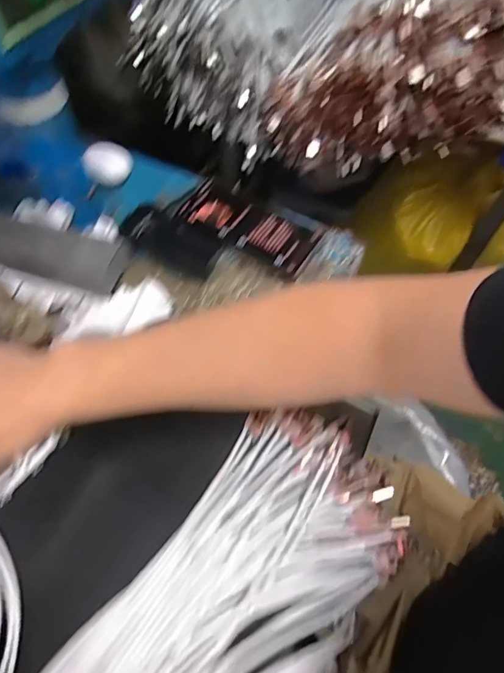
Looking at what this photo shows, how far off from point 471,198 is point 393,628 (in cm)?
85.8

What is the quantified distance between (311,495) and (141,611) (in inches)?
5.84

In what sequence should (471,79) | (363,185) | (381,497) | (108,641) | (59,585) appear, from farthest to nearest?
(363,185), (471,79), (59,585), (381,497), (108,641)

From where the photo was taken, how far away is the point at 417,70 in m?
0.57

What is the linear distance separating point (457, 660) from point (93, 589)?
0.38m

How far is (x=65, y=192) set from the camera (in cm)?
44.6

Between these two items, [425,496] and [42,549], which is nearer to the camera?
[42,549]

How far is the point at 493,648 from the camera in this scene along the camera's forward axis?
0.44m

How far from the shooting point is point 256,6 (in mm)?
657

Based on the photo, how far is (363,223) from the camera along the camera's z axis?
146.6cm

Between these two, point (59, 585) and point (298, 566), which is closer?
point (298, 566)

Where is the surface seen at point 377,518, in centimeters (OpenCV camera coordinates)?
(9.9, 14.3, 34.5)

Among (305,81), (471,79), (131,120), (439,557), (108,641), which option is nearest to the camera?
(108,641)

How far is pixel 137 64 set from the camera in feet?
2.32

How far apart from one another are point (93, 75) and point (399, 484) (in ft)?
5.16

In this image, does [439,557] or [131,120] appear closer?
[439,557]

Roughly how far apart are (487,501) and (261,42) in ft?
2.26

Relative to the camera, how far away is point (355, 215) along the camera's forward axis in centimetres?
151.1

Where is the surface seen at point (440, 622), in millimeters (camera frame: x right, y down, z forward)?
(202, 307, 469)

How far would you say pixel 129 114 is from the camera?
62.84 inches

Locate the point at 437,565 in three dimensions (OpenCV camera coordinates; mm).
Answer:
(198, 245, 468)

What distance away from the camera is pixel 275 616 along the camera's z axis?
319 mm

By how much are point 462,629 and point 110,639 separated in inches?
14.59
